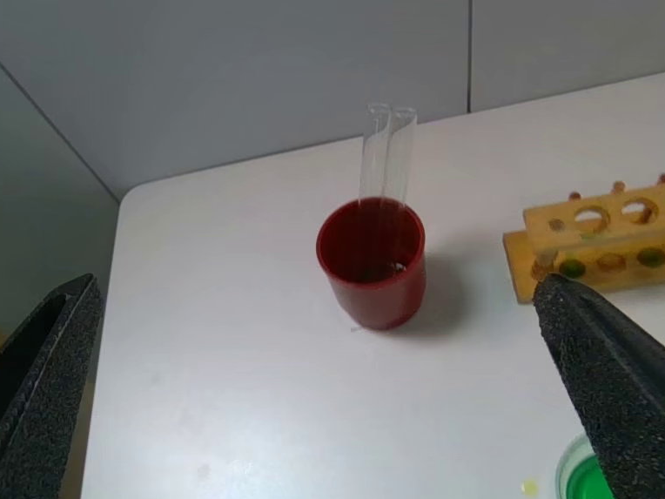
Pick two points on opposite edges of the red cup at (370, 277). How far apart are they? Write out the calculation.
Physical span ≈ 10.9 cm
Edge pixels: (369, 198), (372, 328)
Apparent span = √((372 − 369)² + (328 − 198)²) = 130 px
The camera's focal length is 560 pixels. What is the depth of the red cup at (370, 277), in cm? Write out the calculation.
Depth = focal length × physical span ÷ apparent span = 560 × 10.9 ÷ 130 = 47.0 cm
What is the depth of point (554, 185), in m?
0.511
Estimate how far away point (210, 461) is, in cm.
48.1
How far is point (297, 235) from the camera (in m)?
0.565
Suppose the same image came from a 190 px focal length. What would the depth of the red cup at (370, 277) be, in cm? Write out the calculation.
Depth = focal length × physical span ÷ apparent span = 190 × 10.9 ÷ 130 = 15.9 cm
